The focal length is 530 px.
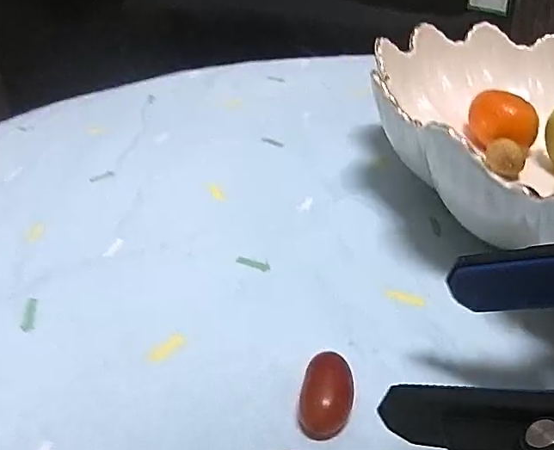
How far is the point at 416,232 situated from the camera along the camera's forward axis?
0.817 ft

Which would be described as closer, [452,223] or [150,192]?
[452,223]

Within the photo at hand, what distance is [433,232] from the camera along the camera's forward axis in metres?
0.25

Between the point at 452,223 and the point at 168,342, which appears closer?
the point at 168,342

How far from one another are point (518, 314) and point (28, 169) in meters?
0.28

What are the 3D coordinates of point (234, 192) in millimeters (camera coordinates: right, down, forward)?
(-22, -17, 275)

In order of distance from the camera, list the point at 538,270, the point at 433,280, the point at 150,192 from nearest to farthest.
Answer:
the point at 538,270, the point at 433,280, the point at 150,192

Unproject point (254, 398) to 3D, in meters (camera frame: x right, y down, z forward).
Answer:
(-0.008, 0.058, 0.170)

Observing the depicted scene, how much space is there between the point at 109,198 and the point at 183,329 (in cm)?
10.9

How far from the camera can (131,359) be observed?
18.2 cm

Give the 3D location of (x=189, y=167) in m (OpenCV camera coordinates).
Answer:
(-0.049, -0.034, 0.297)

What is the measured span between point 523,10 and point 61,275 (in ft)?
1.73

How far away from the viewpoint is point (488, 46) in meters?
0.35

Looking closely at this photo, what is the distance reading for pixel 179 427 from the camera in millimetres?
159

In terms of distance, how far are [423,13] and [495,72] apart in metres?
0.21

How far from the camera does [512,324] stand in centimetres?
20.1

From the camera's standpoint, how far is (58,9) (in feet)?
1.77

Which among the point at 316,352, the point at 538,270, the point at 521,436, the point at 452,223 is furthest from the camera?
the point at 452,223

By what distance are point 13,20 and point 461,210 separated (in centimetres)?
56.8

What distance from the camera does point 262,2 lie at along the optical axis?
536 millimetres

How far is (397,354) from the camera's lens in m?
0.19

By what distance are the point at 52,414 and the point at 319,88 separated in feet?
1.02

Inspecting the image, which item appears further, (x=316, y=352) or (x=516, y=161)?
(x=516, y=161)
